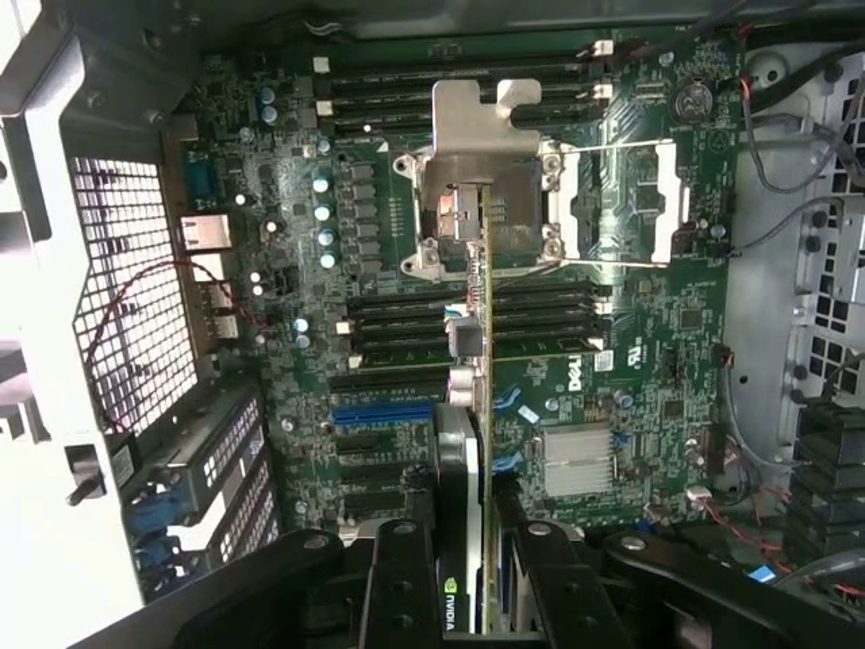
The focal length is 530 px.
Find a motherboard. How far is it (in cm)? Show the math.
Position in the image: (608, 223)
Opposite edges: (230, 282), (726, 274)
Size in pixels = sqrt((726 - 230)^2 + (282 - 274)^2) = 496 px
True size: about 29.2 cm
Distance from the camera = focal length * true size / size in pixels = 530 * 29.2 / 496 = 31.2 cm
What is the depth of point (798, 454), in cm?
29.7
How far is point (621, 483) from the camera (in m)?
0.350
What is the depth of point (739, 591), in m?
0.085
